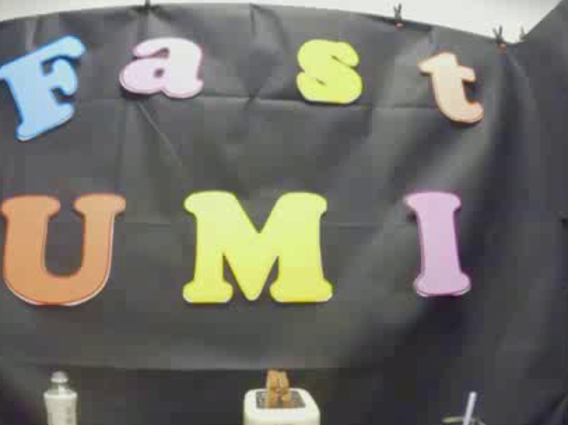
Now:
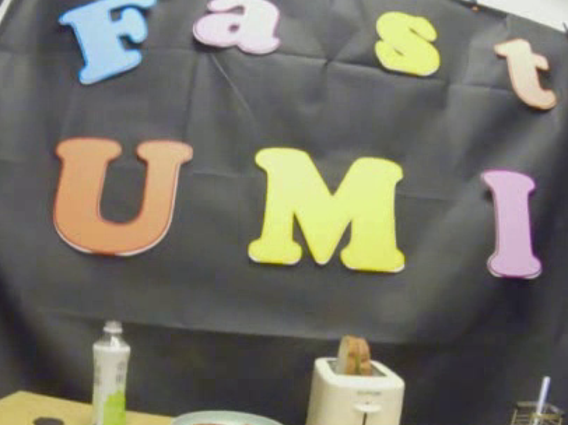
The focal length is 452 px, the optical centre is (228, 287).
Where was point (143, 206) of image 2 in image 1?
[83, 257]
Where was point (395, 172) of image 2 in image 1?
[319, 204]
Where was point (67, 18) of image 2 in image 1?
[2, 73]
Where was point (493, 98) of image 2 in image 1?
[417, 118]
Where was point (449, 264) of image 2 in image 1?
[377, 289]
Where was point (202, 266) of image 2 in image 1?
[141, 310]
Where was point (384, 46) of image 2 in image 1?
[305, 77]
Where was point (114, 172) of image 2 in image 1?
[54, 227]
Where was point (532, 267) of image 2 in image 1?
[460, 284]
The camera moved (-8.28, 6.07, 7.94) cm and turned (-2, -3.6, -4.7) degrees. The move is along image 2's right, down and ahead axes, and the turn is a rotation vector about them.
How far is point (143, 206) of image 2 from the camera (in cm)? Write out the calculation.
In image 1: (83, 257)
Lens distortion: too large to triangulate
Depth ≈ 96.2 cm
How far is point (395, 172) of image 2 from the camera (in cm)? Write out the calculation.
In image 1: (319, 204)
Lens distortion: too large to triangulate
Depth ≈ 96.4 cm
